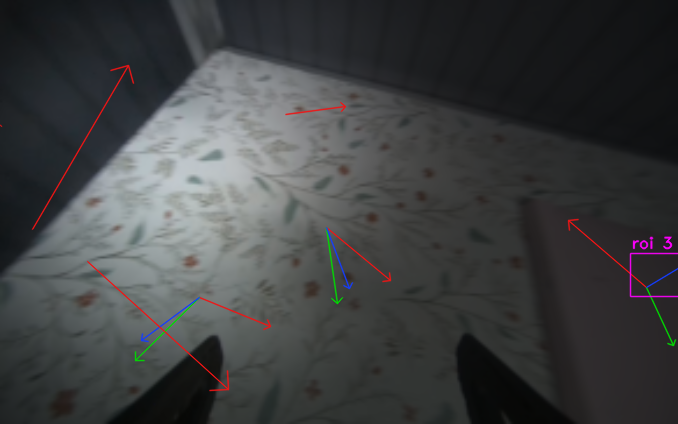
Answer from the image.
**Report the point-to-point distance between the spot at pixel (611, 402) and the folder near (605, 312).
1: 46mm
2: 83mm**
2

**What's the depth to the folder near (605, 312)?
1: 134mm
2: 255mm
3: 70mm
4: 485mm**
2

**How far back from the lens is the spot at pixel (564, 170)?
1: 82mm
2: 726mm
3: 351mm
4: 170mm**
3

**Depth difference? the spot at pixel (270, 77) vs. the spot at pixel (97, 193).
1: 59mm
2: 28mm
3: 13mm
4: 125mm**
4

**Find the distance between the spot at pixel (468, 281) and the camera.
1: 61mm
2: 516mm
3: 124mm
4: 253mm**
4

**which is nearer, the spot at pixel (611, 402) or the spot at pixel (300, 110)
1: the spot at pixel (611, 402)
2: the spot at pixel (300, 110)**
1

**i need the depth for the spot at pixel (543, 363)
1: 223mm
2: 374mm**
1

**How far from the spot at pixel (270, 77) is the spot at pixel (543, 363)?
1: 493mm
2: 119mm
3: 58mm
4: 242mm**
1

